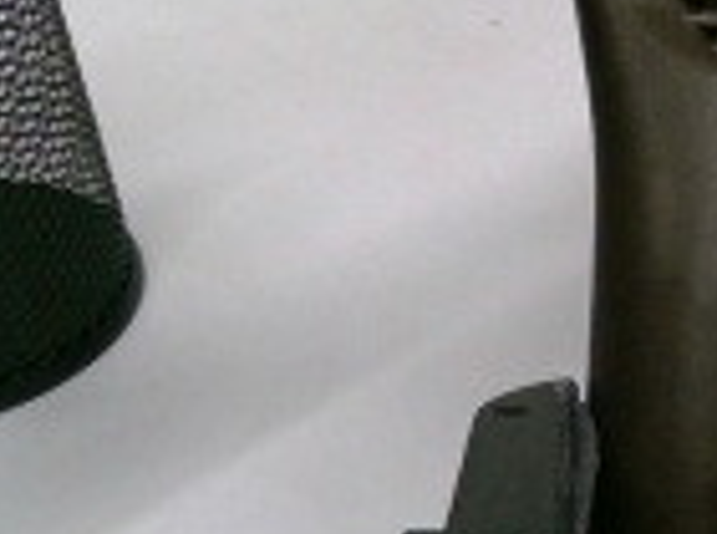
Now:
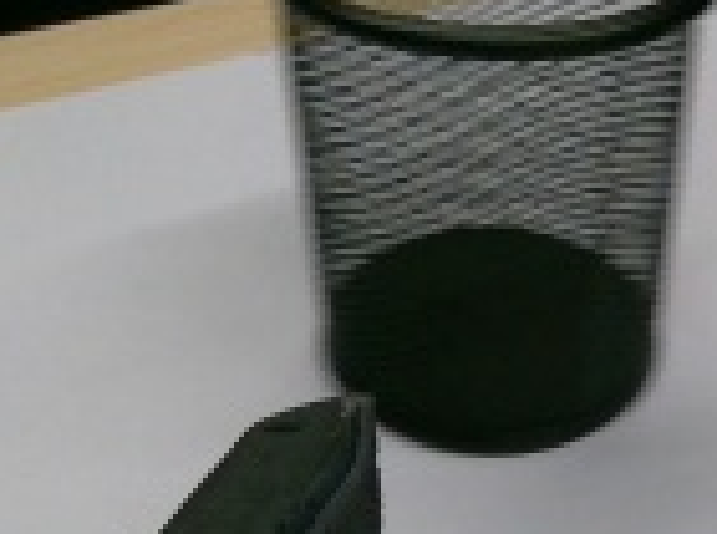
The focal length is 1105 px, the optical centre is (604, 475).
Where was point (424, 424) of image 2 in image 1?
out of view
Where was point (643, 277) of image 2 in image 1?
[57, 201]
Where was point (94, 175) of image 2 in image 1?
out of view
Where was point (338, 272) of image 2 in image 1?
out of view
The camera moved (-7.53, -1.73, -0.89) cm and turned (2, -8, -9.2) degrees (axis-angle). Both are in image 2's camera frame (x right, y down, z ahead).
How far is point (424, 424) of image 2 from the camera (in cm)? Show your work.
Match in image 1: out of view, so can't triangulate
Estimated depth ≈ 24.9 cm
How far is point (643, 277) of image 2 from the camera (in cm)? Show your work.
Match in image 1: (57, 201)
Lens distortion: small
Without the rotation = (57, 201) rotated by (-2, 8, 9.2) degrees = (285, 188)
Disparity in x = 285 − 643 = -358 px
Pixels from centre = 285 − 604 = -319 px
Depth = (focal length × move right − pixels from centre × move ahead) / disparity = (1105 × (-7.53) − (-319) × (-0.89)) / (-358) = (-8320.65 − 283.91) / (-358) = -8604.56 / (-358) = 24.0 cm
